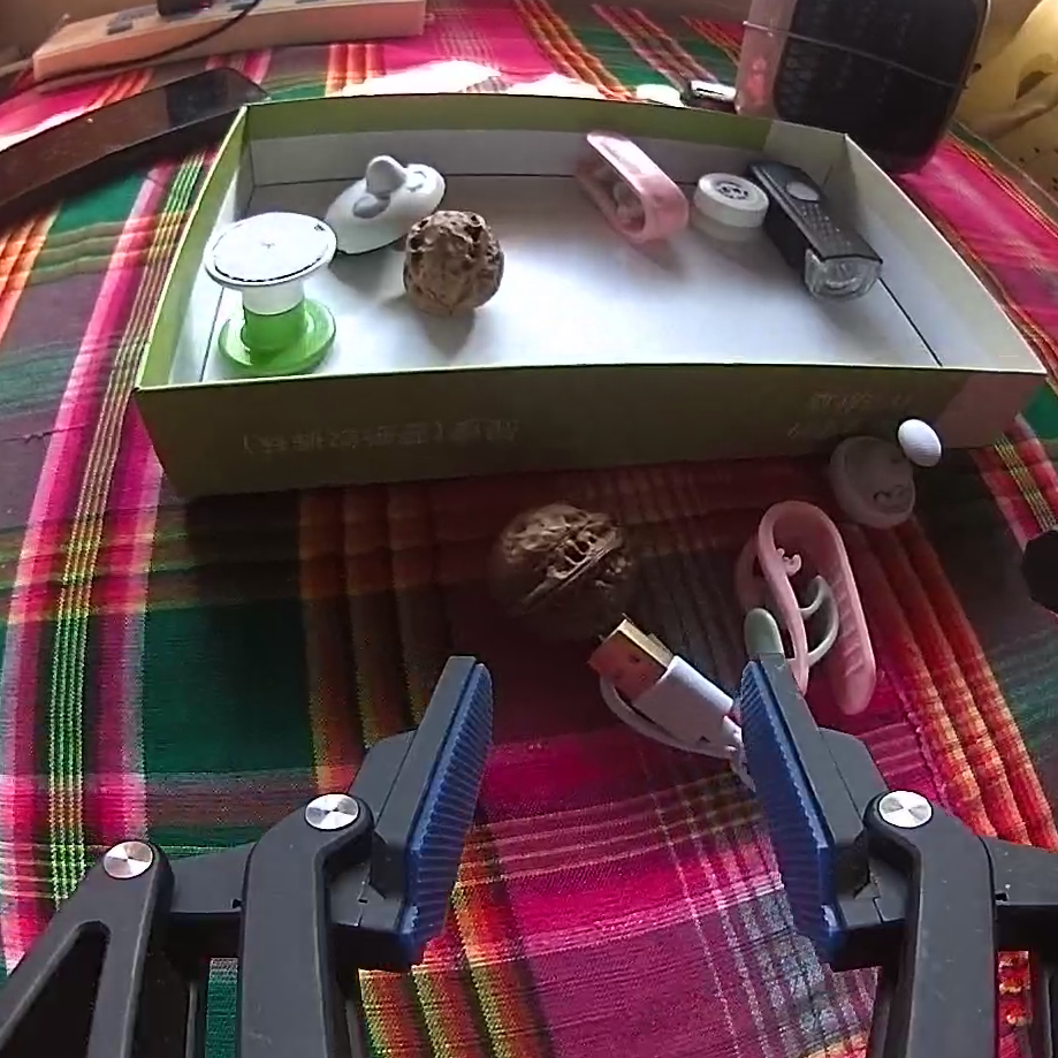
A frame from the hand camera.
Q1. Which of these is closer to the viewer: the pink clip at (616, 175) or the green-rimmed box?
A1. the green-rimmed box

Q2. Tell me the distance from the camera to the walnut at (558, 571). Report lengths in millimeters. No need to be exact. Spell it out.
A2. one hundred thirty-one millimetres

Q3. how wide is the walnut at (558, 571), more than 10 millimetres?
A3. yes

